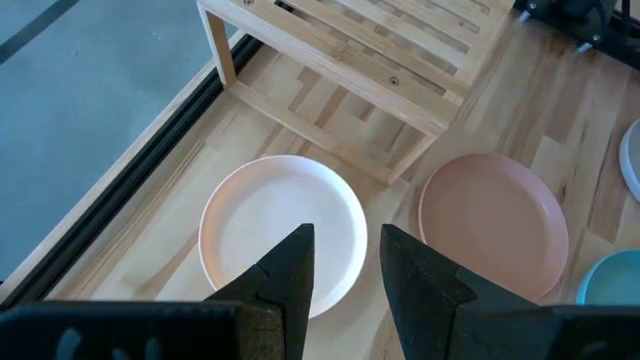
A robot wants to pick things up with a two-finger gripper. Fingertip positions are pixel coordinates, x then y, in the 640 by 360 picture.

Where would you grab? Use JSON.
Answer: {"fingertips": [[503, 181], [512, 155]]}

